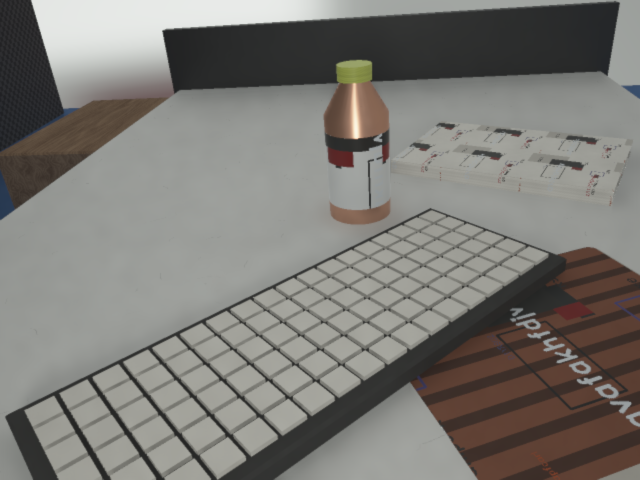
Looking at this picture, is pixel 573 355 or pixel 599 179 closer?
pixel 573 355

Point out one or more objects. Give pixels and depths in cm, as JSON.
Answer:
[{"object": "keyboard", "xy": [284, 360], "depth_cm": 33.0}]

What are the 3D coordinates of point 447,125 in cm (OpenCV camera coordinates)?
(16.0, -14.4, 70.5)

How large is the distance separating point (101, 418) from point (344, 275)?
0.185 metres

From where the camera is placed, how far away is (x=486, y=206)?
52.9 centimetres

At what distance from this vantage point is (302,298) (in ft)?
1.264

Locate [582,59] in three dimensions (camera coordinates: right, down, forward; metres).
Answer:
(0.440, -0.303, 0.941)

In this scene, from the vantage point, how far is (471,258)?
0.419 meters

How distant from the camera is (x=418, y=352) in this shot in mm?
332

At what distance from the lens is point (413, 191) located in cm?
57.1

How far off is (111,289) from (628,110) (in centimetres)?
68.8

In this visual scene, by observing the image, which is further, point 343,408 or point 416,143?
point 416,143

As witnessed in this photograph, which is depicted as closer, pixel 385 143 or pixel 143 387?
pixel 143 387

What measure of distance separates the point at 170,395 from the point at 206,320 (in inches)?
2.86

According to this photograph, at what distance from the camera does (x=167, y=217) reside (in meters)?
0.560

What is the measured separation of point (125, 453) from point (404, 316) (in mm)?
180

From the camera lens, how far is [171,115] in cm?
90.0

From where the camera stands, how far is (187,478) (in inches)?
10.30
